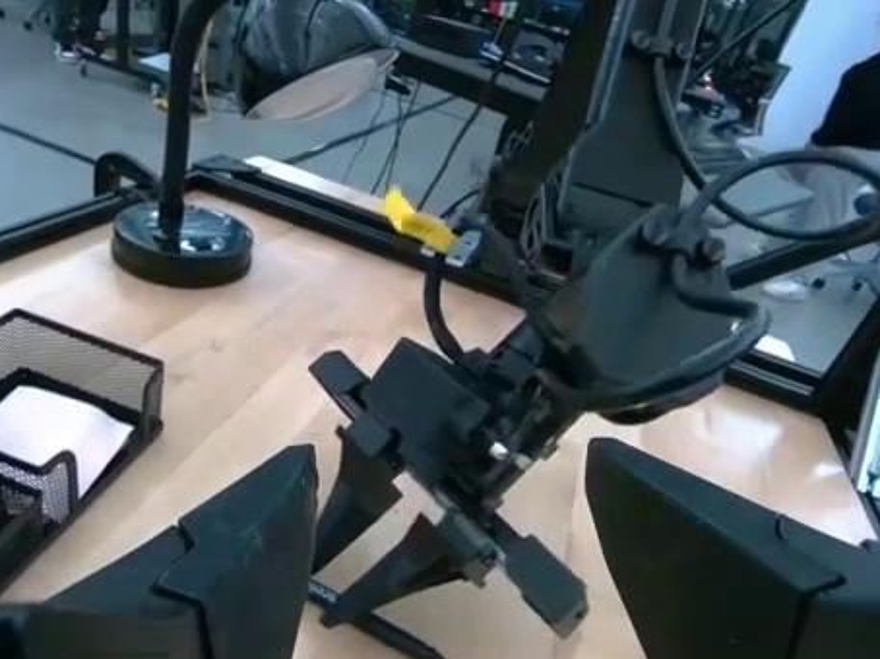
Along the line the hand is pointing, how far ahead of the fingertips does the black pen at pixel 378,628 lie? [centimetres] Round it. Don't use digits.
fifteen centimetres
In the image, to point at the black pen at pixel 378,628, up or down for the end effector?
down
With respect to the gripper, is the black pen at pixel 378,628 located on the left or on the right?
left
